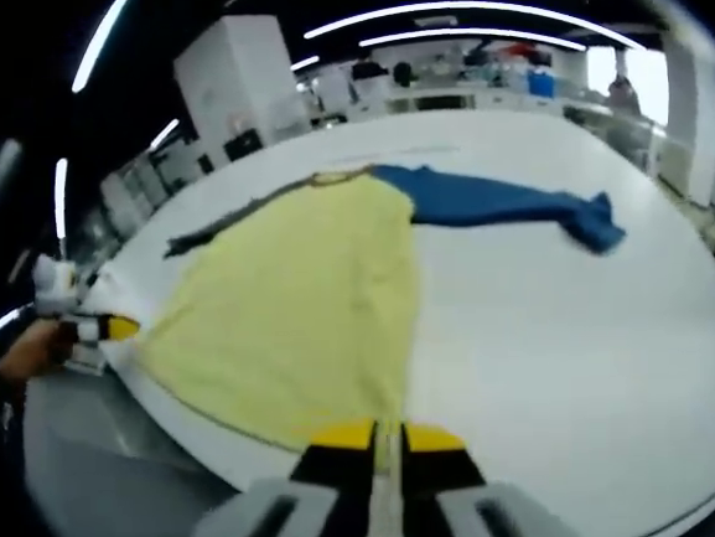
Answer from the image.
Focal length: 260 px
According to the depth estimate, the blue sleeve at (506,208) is 0.244 meters from the camera.
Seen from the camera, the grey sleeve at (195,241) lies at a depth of 0.463 meters.
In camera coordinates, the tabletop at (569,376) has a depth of 0.112 meters.
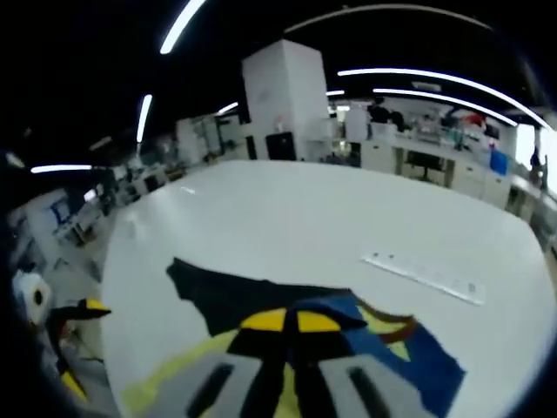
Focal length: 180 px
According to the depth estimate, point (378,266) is 0.321 meters from the camera.
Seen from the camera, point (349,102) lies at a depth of 4.707 meters.
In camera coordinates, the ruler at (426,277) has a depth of 0.265 meters.
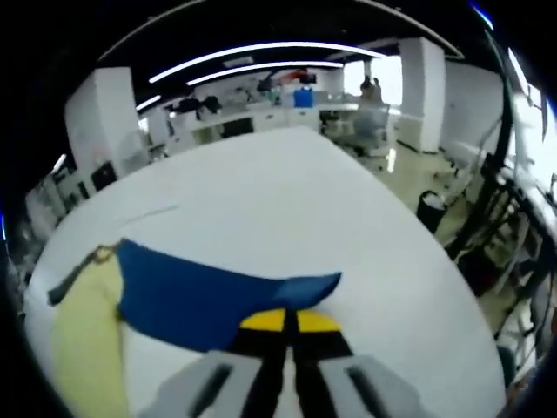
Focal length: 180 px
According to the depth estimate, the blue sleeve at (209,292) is 0.195 meters from the camera.
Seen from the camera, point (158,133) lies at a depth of 1.740 meters.
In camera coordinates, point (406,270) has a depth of 0.194 meters.
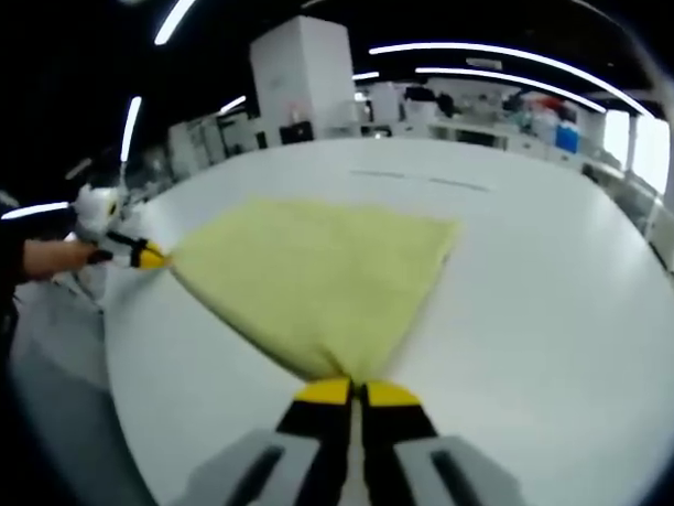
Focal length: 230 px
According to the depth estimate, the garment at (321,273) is 0.194 meters from the camera.
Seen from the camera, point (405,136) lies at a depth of 2.087 meters.
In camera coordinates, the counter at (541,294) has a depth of 0.143 meters.
